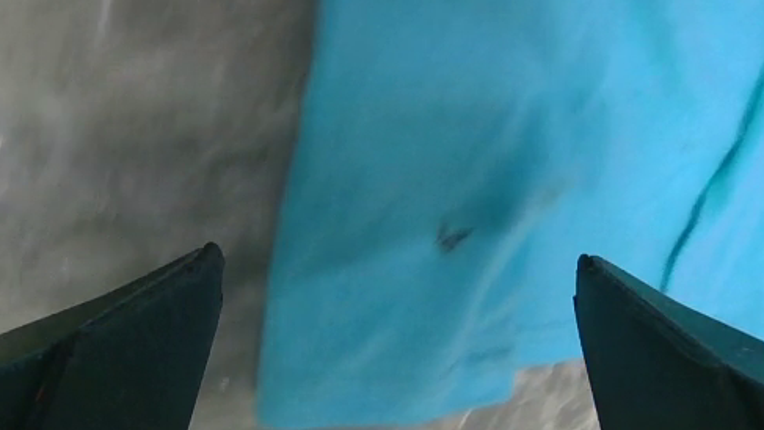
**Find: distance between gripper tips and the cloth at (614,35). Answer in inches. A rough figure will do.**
4 inches

